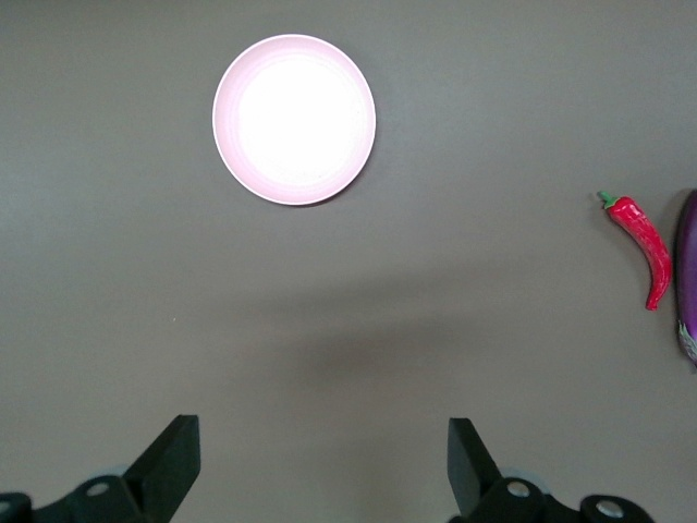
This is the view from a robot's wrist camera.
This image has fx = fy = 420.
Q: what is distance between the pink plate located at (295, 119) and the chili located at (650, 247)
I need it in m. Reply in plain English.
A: Best guess: 0.472 m.
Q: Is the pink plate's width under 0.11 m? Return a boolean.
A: false
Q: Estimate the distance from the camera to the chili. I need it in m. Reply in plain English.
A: It's 0.524 m away.
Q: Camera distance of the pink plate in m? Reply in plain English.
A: Estimated at 0.524 m.
